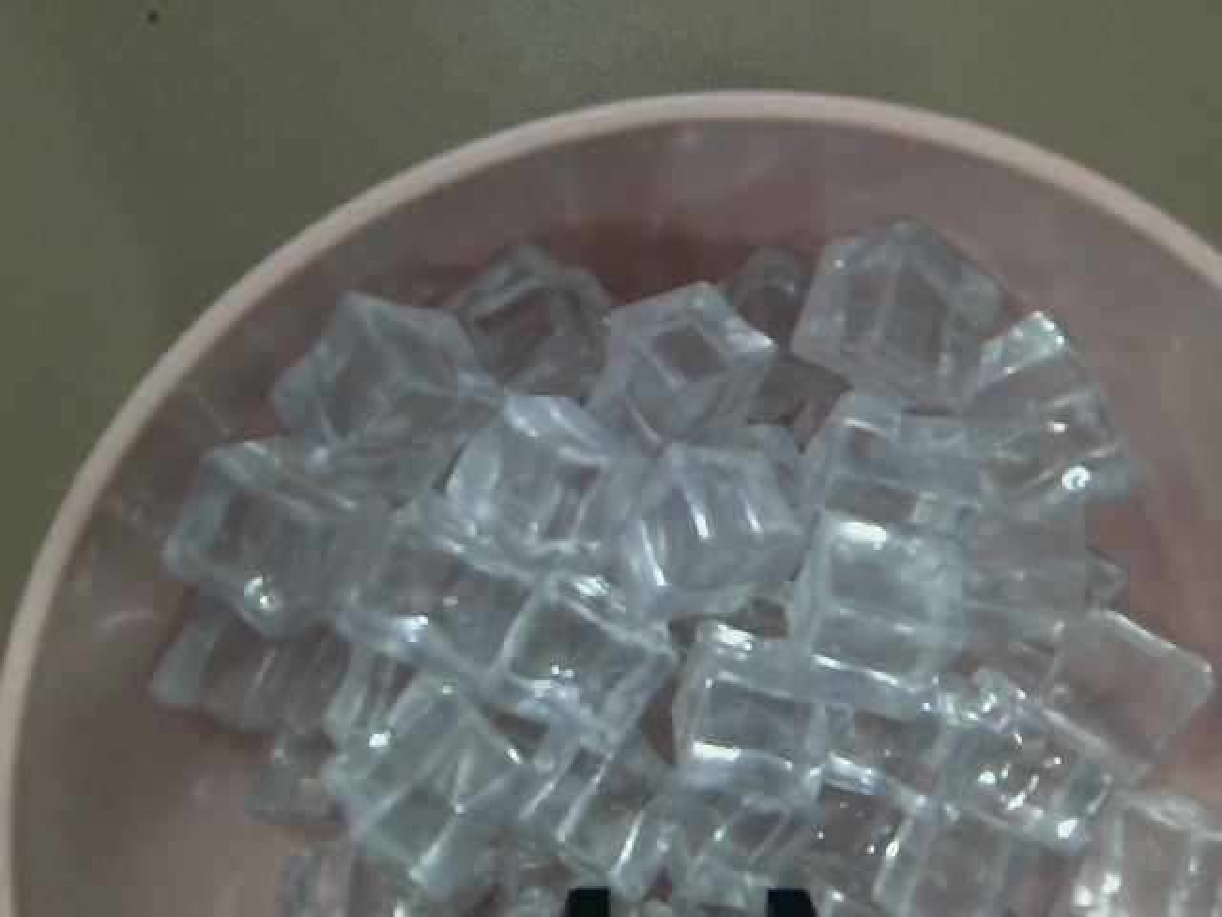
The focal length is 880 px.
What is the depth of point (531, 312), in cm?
14.5
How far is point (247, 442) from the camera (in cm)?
14.9
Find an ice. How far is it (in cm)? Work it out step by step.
Position in the image: (919, 310)
Edges: (817, 273), (981, 342)
Size in pixels = sqrt((981 - 817)^2 + (342 - 273)^2) = 178 px
Actual size ≈ 3.0 cm
Depth = focal length * actual size / size in pixels = 880 * 3.0 / 178 = 14.8 cm
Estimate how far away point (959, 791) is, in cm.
15.8
